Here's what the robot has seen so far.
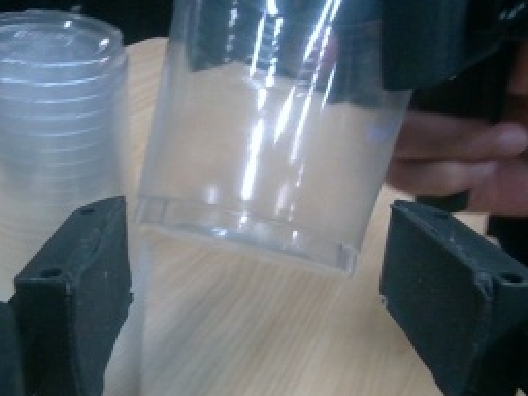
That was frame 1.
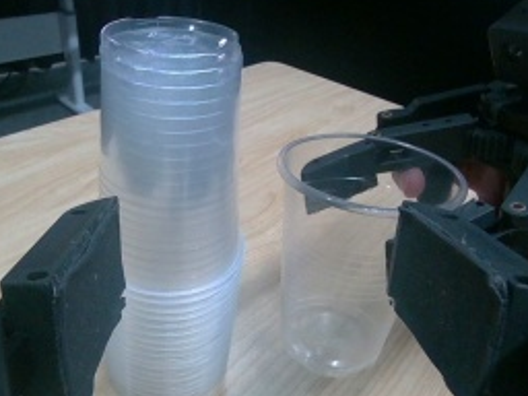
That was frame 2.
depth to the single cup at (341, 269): 0.17 m
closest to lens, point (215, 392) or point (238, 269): Point (238, 269)
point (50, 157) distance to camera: 0.42 m
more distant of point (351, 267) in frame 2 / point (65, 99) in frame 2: Point (65, 99) in frame 2
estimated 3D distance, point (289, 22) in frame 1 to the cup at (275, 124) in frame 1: 0.02 m
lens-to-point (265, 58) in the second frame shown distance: 1.56 m
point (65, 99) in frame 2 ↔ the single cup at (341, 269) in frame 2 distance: 1.94 m
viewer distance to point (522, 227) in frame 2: 0.17 m
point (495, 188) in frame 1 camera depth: 0.21 m
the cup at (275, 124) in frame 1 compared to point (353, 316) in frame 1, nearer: The cup at (275, 124) in frame 1
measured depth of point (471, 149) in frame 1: 0.18 m
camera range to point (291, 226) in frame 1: 0.11 m
